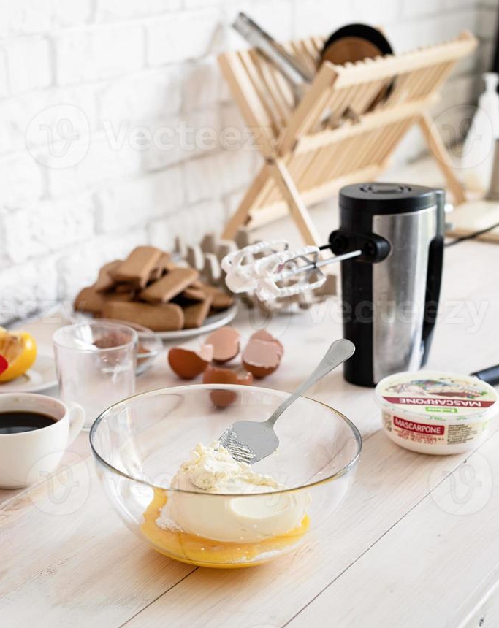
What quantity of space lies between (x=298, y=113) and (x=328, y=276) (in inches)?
11.2

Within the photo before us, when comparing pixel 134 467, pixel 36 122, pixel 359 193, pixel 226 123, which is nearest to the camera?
pixel 134 467

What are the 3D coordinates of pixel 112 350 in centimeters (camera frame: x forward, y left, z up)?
(97, 15, -4)

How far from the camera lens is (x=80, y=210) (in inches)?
53.9

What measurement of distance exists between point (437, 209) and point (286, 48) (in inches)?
27.6

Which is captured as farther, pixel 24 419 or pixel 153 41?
pixel 153 41

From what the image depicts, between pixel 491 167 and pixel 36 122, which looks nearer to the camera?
pixel 36 122

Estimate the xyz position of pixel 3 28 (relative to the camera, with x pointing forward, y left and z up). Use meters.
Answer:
(1.18, 0.32, 0.37)

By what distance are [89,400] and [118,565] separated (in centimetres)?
28

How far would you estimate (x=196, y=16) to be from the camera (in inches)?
58.4

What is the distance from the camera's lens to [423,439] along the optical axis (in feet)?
2.95

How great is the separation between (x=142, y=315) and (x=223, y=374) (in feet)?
0.69

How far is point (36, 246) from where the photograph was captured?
4.29ft

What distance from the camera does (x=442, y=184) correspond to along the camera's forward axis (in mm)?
1927

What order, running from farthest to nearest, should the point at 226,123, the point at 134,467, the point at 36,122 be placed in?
1. the point at 226,123
2. the point at 36,122
3. the point at 134,467

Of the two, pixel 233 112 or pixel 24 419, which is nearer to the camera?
pixel 24 419

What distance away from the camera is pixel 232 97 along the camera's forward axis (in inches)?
63.0

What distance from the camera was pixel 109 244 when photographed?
56.5 inches

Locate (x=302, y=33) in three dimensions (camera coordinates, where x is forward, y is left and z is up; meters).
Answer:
(1.72, -0.10, 0.53)

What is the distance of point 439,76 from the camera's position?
1777 millimetres

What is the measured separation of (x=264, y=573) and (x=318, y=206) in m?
1.15

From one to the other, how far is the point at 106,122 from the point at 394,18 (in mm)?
866

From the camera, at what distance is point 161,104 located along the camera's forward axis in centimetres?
146
